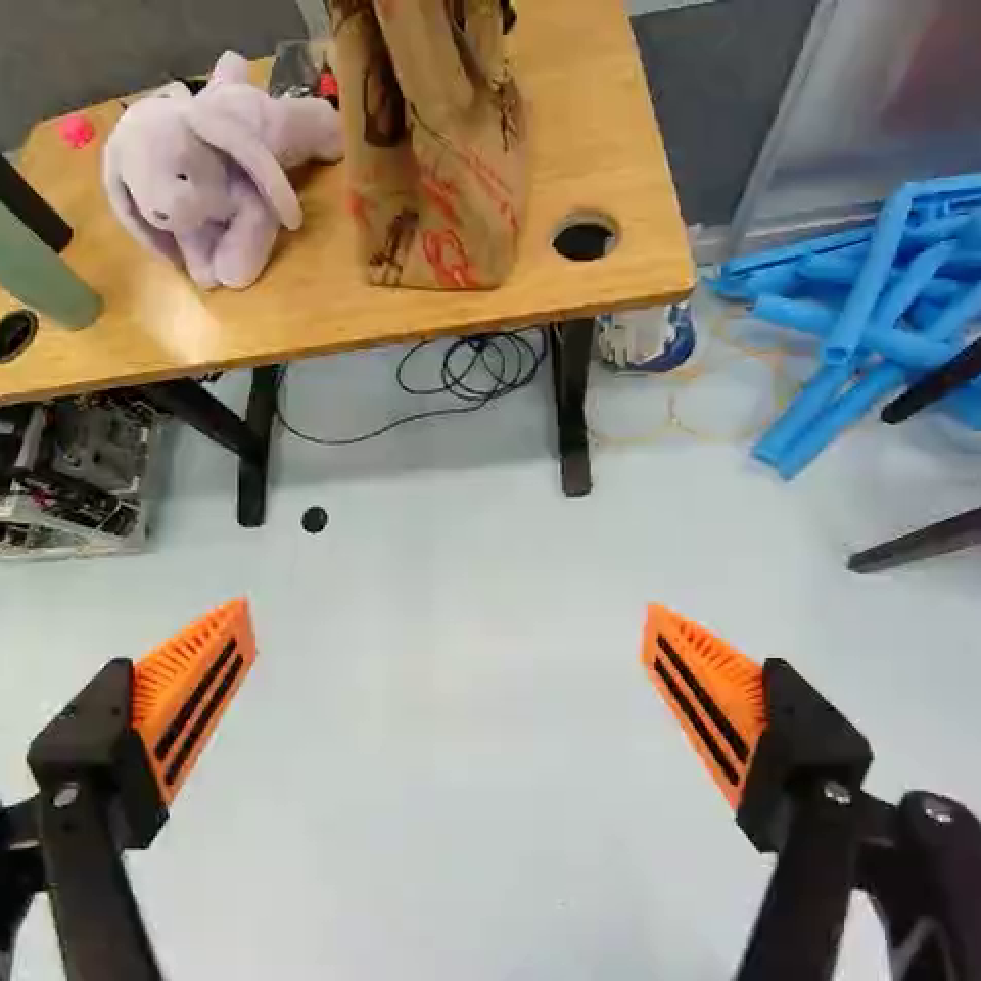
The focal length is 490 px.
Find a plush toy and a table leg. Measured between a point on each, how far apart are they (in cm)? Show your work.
Plush toy: pixel (197, 184), depth ≈ 54.2 cm
Table leg: pixel (573, 336), depth ≈ 99.9 cm
Gap in the image plane ≈ 53.0 cm
Depth gap = 99.9 - 54.2 = 45.7 cm
Straight-line distance = √(gap in the image plane² + depth gap²) = √(53.0² + 45.7²) = 70.0 cm
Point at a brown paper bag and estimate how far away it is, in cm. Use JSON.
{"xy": [432, 113], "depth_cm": 39.0}
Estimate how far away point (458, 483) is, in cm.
129.0
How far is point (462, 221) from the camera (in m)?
0.507
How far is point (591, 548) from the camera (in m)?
1.180
